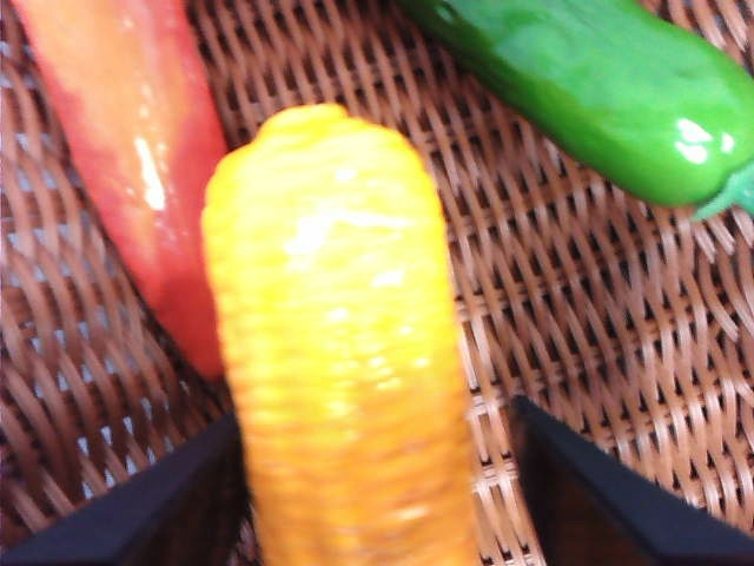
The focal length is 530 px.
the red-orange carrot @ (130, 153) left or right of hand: Left
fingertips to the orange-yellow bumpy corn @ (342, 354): Left by 0.9 cm / up by 2.7 cm / back by 2.3 cm
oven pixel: Not in this picture
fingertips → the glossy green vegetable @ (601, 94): 8.2 cm
